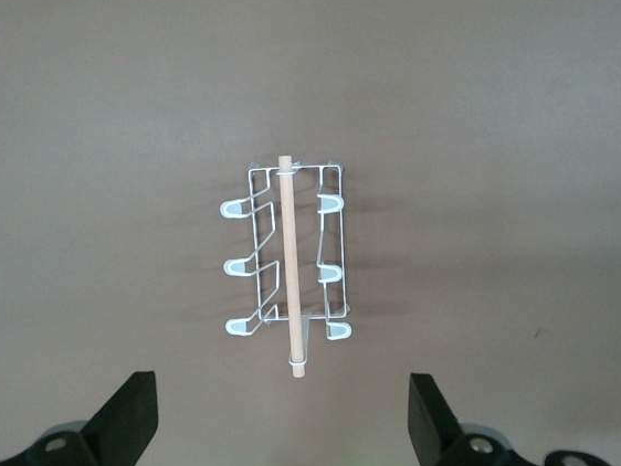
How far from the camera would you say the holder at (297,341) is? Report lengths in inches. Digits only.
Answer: 18.9
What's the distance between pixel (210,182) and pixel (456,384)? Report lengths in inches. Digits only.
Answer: 19.5
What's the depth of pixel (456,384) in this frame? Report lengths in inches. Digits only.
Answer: 26.6
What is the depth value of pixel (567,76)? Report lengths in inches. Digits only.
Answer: 23.4
